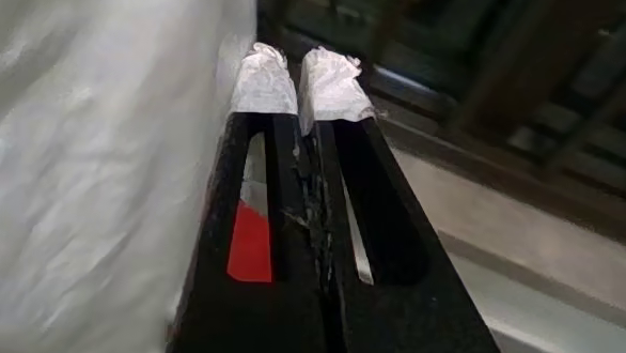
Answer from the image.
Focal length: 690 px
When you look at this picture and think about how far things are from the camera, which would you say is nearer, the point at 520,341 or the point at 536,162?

point at 536,162

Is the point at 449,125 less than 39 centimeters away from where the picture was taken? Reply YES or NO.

NO

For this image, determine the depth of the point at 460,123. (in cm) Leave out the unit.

89.5

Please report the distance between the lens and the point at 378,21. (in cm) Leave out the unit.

84.4

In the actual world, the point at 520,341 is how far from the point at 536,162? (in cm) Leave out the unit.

33.9

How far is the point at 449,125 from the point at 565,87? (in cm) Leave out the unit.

14.5

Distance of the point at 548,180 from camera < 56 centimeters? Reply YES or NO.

NO

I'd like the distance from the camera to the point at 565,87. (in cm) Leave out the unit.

82.8

